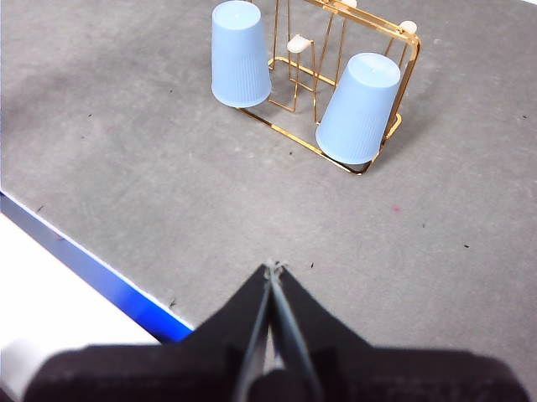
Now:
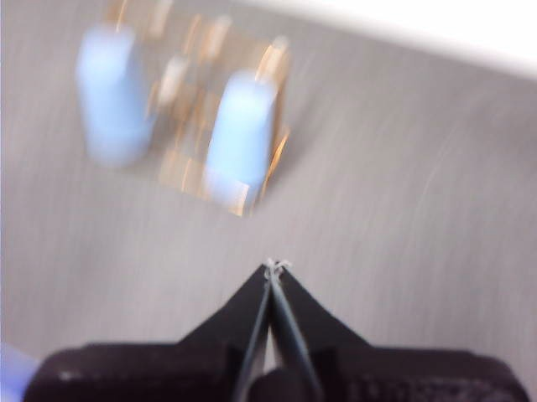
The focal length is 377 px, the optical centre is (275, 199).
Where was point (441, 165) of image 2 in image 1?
out of view
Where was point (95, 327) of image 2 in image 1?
[200, 252]
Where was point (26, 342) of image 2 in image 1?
[142, 253]
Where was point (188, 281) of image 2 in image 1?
[288, 229]
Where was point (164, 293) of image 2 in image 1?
[264, 235]
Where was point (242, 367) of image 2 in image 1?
on the gripper
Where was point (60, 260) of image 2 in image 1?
[178, 187]
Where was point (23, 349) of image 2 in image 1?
[139, 258]
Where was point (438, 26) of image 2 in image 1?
out of view
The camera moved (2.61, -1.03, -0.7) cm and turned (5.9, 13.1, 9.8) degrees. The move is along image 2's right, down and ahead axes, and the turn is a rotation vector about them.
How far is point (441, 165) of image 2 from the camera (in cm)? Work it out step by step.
Same point in image 1: out of view, so can't triangulate
Depth by eye ≈ 61.3 cm
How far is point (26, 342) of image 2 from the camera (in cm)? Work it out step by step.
Same point in image 1: (142, 253)
Lens distortion: small
Without the rotation = (142, 253) rotated by (-5.9, -13.1, -9.8) degrees = (47, 335)
Shift in x = 47 - 26 = 21 px
Pixels from centre = 47 - 275 = -228 px
Depth = (focal length · move right - pixels from centre · move ahead) / shift = (377 · 2.61 - (-228) · (-0.7)) / 21 = (983.97 - 159.6) / 21 = 824.37 / 21 = 39.3 cm
